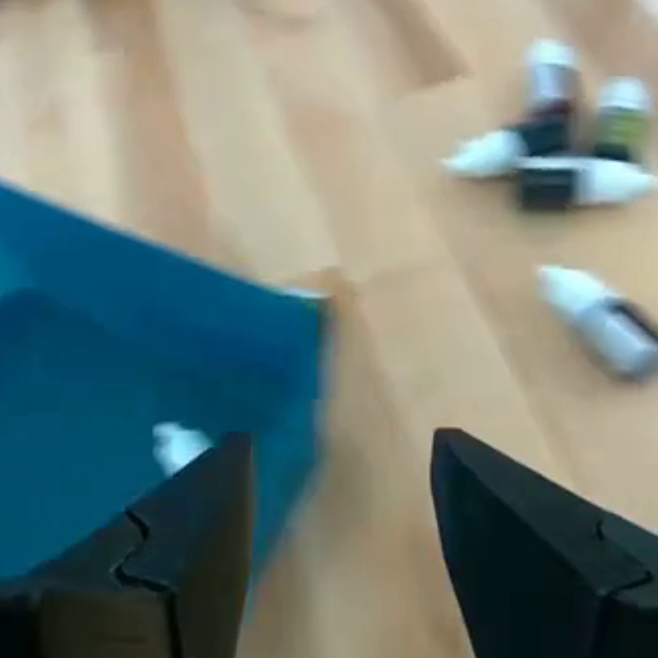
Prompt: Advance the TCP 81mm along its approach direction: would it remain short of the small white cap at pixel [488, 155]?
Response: yes

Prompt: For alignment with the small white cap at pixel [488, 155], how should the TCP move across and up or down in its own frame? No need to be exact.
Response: Shift 67mm right and 40mm up.

